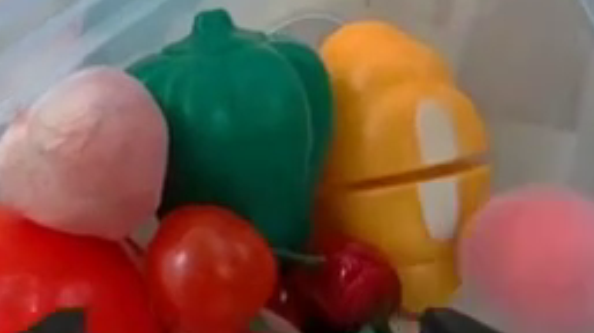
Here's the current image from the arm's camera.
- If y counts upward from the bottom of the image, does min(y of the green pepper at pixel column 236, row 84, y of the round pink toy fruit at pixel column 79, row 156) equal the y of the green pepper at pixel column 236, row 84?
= no
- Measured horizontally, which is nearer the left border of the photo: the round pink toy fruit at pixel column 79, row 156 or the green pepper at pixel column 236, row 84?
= the round pink toy fruit
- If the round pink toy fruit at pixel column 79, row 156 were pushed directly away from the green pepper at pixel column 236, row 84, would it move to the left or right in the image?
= left
